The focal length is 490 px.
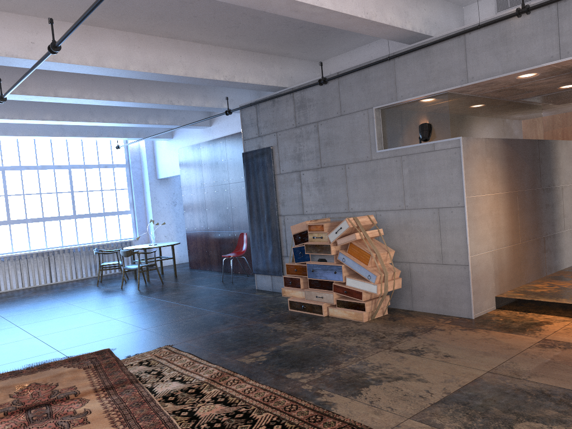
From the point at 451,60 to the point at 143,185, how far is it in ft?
34.9

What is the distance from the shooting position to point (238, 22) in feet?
21.4

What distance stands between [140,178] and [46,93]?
22.2ft

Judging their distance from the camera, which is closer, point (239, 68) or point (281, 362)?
point (281, 362)

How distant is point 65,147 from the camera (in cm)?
1296

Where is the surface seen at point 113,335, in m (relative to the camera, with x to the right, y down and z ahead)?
(-2.56, 1.46, 6.53)

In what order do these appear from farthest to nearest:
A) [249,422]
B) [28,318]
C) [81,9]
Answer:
[28,318]
[81,9]
[249,422]

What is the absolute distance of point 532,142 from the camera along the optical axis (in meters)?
6.96

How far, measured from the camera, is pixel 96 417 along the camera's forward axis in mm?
3853

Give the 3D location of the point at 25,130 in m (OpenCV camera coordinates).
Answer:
(-6.17, -2.08, 10.83)

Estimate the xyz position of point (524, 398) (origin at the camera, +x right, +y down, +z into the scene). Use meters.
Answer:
(1.58, 1.26, 3.61)

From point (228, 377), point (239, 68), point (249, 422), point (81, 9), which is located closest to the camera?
point (249, 422)

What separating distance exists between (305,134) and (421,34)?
2370 mm

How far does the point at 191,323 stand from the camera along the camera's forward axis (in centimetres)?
688

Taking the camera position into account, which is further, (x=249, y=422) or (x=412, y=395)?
(x=412, y=395)

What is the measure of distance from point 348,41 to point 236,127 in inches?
155

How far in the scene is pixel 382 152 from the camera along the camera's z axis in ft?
21.7

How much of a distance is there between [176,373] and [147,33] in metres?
4.49

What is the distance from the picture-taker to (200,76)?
7.20 metres

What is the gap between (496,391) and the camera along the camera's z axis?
3761mm

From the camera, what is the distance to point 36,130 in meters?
11.0

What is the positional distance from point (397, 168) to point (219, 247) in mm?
6471
